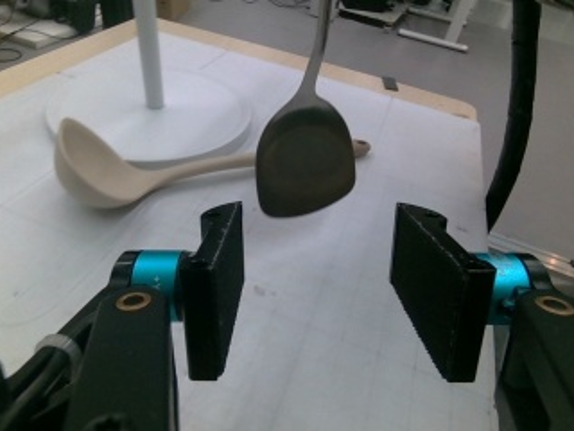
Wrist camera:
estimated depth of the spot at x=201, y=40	25 in
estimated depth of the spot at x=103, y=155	13 in
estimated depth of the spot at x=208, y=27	94 in
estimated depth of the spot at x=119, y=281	3 in
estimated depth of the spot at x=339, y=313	11 in
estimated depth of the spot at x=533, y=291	3 in
